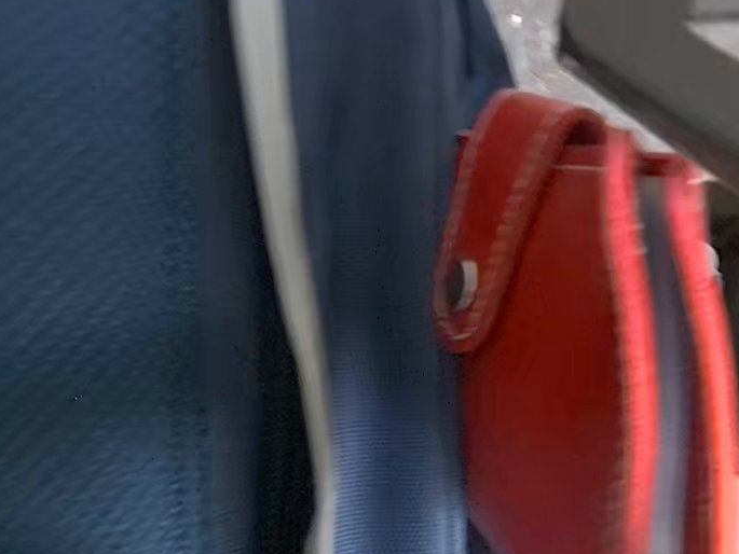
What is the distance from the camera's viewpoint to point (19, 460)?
10.5cm

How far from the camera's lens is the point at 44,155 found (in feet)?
0.360

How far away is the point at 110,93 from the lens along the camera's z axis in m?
0.116

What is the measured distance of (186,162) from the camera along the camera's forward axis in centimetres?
12.2

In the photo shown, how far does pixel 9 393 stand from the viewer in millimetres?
105

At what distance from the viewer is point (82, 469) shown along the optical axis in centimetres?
10.8

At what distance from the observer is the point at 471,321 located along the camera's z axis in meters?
0.141

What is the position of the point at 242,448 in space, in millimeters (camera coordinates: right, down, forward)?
(-19, 26, 123)

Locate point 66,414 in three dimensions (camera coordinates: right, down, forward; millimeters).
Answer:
(-40, 18, 108)

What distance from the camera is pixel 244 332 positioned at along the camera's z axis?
12.6cm

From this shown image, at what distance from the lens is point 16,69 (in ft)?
0.357
